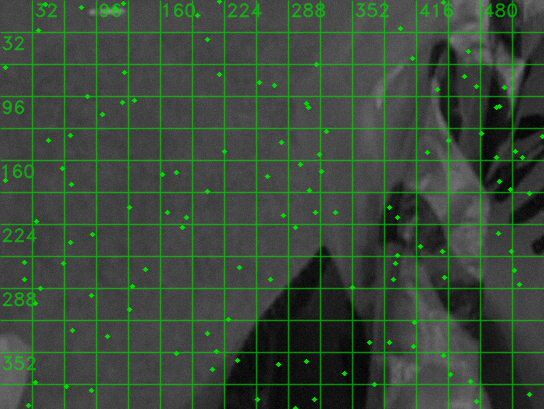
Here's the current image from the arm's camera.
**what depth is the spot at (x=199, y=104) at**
About 24.0 inches.

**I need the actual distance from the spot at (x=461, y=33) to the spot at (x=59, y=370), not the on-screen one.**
About 15.3 inches.

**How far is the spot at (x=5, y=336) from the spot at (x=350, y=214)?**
About 13.8 inches.

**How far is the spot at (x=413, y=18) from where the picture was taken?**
About 5.2 inches.

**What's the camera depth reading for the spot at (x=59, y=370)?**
About 17.6 inches.

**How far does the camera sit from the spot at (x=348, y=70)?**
About 5.6 inches.

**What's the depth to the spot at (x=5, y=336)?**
About 16.5 inches.

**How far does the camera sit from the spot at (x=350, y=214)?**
About 5.1 inches.

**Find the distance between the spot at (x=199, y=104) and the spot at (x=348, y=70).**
About 18.8 inches.

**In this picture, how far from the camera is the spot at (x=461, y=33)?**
About 4.8 inches.

